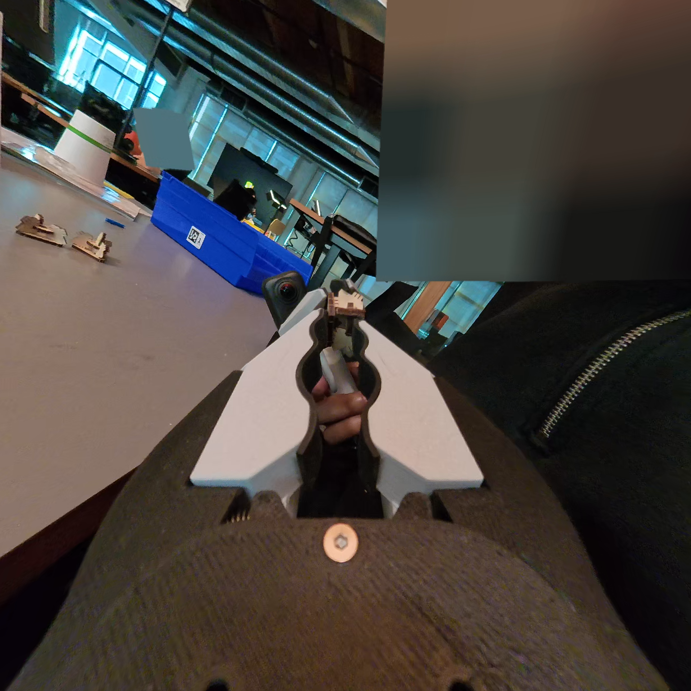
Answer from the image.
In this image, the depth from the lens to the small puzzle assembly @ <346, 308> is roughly 14.7 cm.
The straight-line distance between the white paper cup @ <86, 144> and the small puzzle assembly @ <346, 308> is 75.2 cm.
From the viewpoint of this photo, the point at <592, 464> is 14.8 cm away.
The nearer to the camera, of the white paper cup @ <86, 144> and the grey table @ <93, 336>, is the grey table.
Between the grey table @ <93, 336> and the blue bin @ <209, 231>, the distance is 41.7 cm.
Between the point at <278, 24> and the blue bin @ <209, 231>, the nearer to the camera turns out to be the blue bin @ <209, 231>.
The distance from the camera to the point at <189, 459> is 6.8 cm.
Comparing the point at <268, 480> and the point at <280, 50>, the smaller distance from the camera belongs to the point at <268, 480>.
